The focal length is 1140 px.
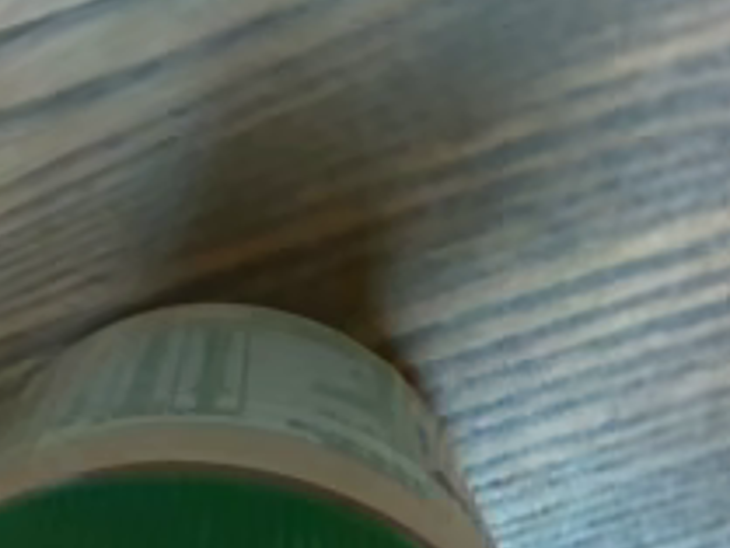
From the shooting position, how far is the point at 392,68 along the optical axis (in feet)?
0.479

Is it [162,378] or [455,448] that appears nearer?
[162,378]

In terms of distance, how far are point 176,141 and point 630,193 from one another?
0.058 metres

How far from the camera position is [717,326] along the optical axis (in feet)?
0.515

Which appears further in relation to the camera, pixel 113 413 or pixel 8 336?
pixel 8 336

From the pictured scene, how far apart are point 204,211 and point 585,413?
0.057 meters

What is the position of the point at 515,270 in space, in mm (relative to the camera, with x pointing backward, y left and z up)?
(-153, -19, 0)

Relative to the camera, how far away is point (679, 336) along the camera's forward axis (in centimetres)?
15.7

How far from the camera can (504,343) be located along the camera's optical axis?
0.508 ft

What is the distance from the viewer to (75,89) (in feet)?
0.470

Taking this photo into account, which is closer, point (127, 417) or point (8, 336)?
point (127, 417)

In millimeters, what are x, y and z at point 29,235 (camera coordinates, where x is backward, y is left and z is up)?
(-147, 45, 5)

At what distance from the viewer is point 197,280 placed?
150mm

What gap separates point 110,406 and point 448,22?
6.9cm

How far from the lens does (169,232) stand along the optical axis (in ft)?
0.486

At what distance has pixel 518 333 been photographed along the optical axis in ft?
0.508

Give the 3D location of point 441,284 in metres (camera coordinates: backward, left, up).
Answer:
(-0.153, -0.009, -0.001)

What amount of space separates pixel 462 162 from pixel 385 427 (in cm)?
4.5

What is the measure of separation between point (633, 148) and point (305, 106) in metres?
0.041

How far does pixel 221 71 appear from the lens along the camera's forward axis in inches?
5.68

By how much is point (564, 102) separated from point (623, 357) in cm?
3.4
